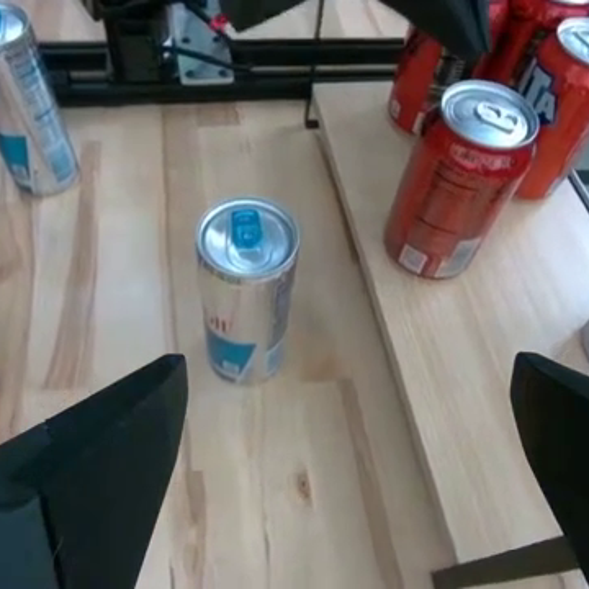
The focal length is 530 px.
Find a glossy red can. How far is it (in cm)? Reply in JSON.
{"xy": [473, 149], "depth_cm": 27.6}
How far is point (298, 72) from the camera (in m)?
0.519
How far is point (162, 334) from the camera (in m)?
0.377
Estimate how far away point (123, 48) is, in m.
0.462
